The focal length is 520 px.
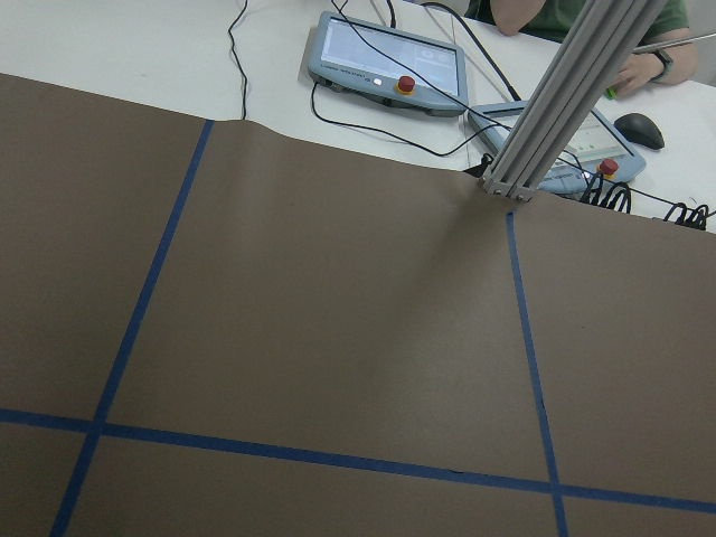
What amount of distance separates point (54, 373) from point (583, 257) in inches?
23.46

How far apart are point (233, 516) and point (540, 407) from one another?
307 mm

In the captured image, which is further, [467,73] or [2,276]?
[467,73]

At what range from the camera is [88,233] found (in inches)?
20.24

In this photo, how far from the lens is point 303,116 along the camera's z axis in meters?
0.86

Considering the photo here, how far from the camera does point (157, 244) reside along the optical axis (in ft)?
1.73

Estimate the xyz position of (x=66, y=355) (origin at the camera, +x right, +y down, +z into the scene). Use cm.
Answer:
(-24.7, 7.1, 43.9)

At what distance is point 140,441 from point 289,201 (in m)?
0.30

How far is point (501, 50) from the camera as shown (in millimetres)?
1161

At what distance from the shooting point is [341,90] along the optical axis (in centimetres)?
92.4

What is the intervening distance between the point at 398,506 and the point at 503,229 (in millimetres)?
369

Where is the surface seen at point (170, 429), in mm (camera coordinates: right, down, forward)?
(-153, 129, 424)

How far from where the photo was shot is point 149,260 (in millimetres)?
512

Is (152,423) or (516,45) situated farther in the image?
(516,45)

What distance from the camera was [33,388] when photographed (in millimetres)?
417

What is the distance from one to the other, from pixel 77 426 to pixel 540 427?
0.41 metres

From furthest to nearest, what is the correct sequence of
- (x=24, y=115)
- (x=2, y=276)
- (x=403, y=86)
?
(x=403, y=86) > (x=24, y=115) > (x=2, y=276)

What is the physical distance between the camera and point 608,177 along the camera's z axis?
909 mm

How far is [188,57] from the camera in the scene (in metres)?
0.89

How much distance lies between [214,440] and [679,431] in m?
0.47

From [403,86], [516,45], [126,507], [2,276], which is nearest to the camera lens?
[126,507]

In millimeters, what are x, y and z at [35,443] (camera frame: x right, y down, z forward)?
(-246, 131, 394)
